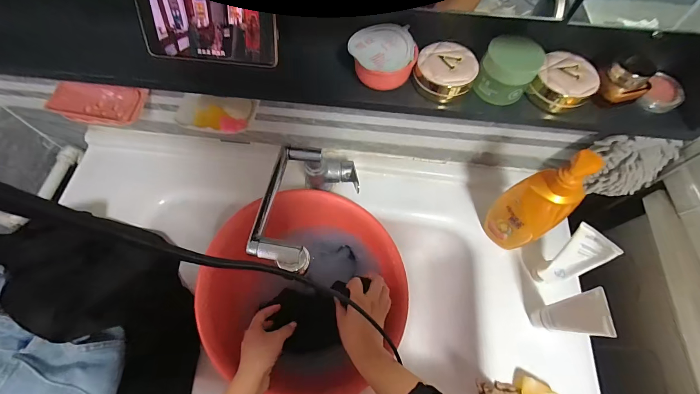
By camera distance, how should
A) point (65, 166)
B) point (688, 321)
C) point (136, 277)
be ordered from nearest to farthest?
point (688, 321), point (136, 277), point (65, 166)

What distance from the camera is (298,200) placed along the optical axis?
1.997 feet

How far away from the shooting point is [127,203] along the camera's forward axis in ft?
2.10

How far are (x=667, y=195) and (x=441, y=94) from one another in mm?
429

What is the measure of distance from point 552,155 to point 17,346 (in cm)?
90.6

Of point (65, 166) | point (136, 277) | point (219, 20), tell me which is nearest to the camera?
point (219, 20)

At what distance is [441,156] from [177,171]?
540 mm

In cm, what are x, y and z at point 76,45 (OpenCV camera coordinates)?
(-35.9, -19.8, 41.6)

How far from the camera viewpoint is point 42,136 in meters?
0.75

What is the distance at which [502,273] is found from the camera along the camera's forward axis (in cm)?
58.7

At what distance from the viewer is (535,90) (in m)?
0.38

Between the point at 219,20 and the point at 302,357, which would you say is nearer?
the point at 219,20

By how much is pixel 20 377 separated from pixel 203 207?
0.38m

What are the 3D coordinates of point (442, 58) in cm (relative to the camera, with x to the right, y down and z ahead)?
(10.9, -16.3, 37.3)

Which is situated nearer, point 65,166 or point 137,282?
point 137,282

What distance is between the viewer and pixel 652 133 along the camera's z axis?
414mm

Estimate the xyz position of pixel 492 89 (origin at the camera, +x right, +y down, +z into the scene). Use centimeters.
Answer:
(16.5, -12.4, 36.8)

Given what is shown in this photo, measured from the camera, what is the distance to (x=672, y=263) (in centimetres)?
46.4

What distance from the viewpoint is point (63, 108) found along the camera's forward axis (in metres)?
0.54

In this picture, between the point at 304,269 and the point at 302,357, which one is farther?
the point at 302,357

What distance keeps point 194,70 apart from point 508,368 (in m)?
0.66

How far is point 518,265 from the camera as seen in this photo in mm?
584

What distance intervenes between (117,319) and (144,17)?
470 millimetres
